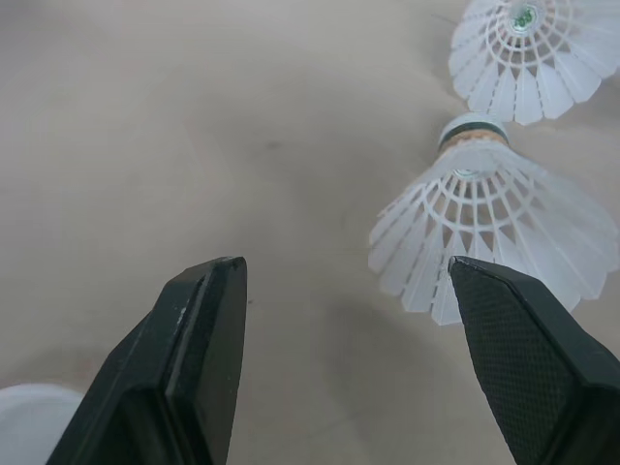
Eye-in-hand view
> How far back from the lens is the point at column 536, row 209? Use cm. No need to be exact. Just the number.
12
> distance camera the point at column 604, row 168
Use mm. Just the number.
149
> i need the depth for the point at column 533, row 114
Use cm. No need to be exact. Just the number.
16
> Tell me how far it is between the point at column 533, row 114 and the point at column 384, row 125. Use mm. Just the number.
64
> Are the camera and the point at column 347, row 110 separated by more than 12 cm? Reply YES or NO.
YES
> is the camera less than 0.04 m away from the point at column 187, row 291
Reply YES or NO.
NO
